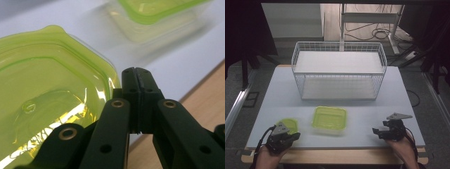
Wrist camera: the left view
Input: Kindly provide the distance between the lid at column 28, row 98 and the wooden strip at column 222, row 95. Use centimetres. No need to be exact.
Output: 21 centimetres
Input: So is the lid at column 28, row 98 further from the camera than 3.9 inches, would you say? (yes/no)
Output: Yes
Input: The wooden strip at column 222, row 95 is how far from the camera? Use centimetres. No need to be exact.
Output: 18 centimetres
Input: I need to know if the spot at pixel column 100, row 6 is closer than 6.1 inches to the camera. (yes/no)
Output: No
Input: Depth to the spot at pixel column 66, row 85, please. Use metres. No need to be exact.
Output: 0.16 metres
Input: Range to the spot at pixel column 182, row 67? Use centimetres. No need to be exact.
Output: 19 centimetres
